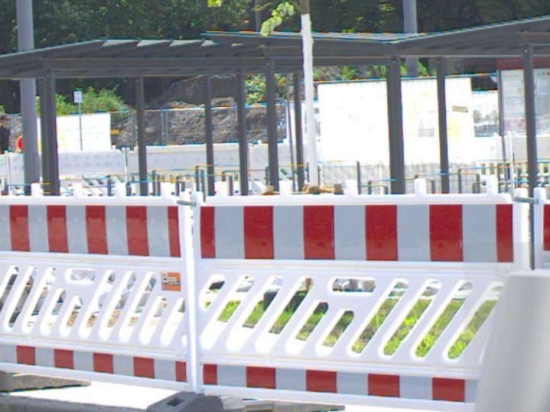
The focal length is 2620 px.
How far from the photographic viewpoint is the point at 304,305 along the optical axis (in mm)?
21736

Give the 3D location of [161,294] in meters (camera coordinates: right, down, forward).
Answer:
(-1.01, 0.79, 23.47)

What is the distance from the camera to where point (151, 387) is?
559 inches

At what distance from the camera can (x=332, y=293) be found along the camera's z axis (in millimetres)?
22810

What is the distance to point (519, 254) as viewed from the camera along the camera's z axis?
11.3 meters

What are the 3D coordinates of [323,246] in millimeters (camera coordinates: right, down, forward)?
(221, 185, 12118)

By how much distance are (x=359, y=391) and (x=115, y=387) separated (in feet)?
8.30

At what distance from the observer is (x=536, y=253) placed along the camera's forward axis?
36.4ft

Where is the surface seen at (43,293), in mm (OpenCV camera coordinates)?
(-1852, 702, 21020)

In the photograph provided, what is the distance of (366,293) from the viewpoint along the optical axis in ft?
74.6

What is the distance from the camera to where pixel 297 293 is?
2276 cm

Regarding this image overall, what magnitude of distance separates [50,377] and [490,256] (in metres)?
3.67

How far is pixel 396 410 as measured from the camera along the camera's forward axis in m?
12.0

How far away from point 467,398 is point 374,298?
11.3m

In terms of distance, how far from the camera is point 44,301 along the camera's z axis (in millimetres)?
21002

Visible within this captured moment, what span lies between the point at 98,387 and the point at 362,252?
274 cm
